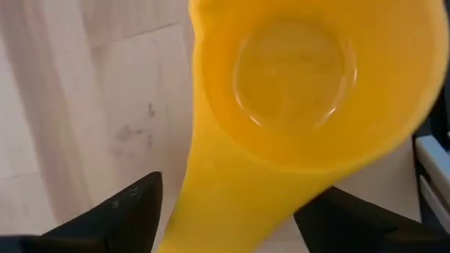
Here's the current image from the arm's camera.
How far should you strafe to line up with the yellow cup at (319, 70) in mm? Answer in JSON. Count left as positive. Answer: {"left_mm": -34}
